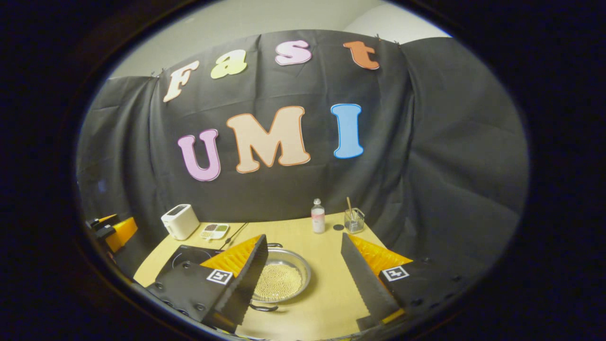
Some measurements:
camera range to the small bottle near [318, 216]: 644 mm
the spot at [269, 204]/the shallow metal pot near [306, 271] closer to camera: the shallow metal pot near [306, 271]
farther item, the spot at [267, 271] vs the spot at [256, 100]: the spot at [256, 100]
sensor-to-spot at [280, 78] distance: 582 mm
